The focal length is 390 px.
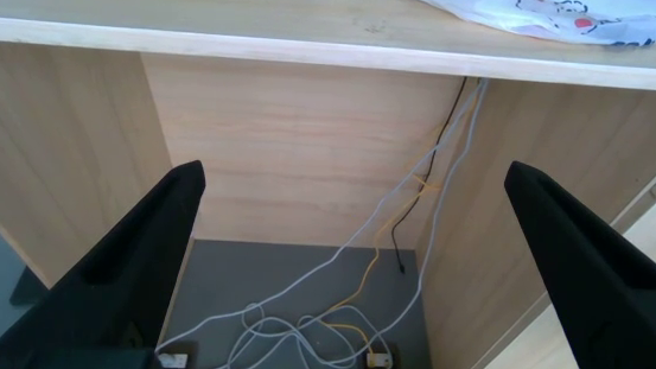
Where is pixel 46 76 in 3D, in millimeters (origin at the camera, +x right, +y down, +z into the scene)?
(-412, -158, 586)

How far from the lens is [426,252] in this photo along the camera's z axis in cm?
120.3

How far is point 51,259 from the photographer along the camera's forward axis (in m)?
0.633

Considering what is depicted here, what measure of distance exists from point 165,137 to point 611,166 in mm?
936

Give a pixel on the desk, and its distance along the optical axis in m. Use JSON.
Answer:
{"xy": [188, 33], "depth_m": 0.287}

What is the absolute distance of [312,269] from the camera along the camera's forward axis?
4.159 feet

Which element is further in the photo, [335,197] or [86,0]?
[335,197]

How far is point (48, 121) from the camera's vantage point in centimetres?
59.4

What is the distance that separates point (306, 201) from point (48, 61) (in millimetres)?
726

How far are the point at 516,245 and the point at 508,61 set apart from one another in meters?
0.488

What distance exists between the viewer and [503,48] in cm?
33.5

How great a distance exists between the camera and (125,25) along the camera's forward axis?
11.45 inches

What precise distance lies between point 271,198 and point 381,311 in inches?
18.58

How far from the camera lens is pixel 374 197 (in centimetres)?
115.8

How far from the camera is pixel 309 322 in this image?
1.161 m

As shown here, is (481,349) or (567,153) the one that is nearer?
(567,153)

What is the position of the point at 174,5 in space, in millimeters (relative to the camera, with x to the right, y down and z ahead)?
(-122, -143, 320)

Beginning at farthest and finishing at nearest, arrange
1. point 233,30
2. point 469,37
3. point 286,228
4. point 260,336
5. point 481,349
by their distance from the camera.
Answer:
point 286,228 > point 260,336 > point 481,349 > point 469,37 > point 233,30
